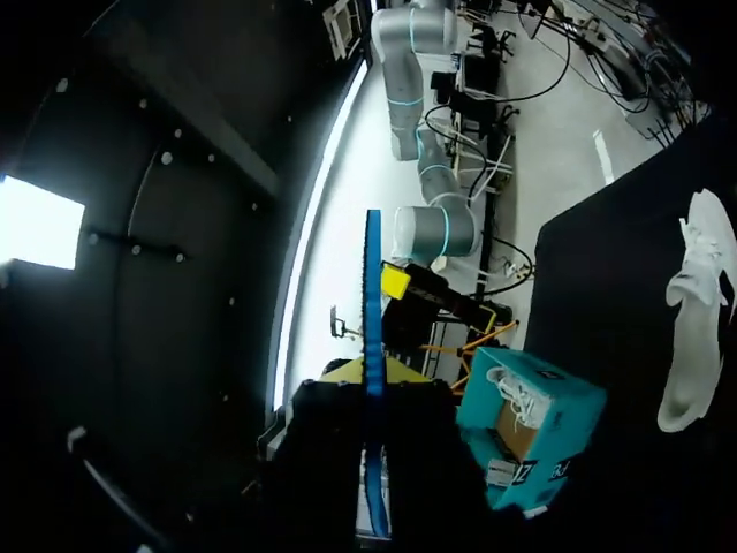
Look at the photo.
Input: i need the depth for the spot at 529,130
Reply in plain English.
Output: The depth is 1.97 m.
Input: i need the depth for the spot at 259,267
Reply in plain English.
Output: 3.22 m.
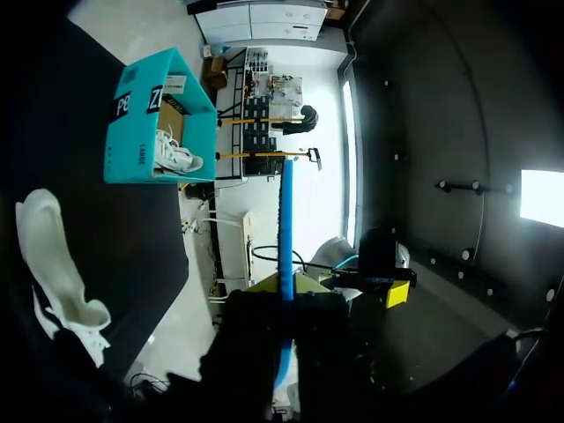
Input: i need the depth for the spot at 404,322
Reply in plain English.
Output: The depth is 2.43 m.
Input: i need the depth for the spot at 353,80
Reply in plain English.
Output: 2.67 m.
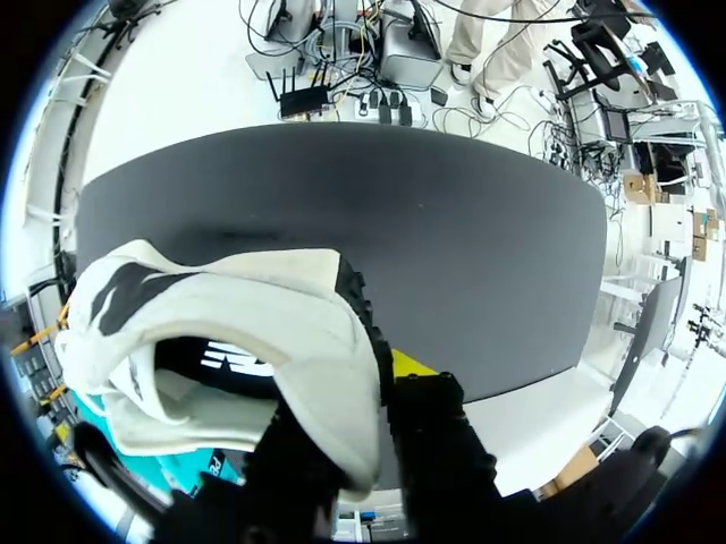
Input: i need the depth for the spot at 192,127
Reply in plain English.
Output: The depth is 0.86 m.
Input: i need the depth for the spot at 419,326
Reply in plain English.
Output: 0.30 m.
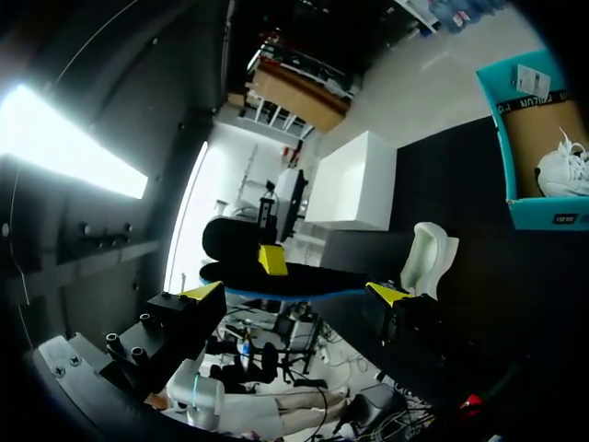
Input: i need the depth for the spot at 259,153
Reply in plain English.
Output: The depth is 5.03 m.
Input: i need the depth for the spot at 347,305
Reply in plain English.
Output: 0.63 m.
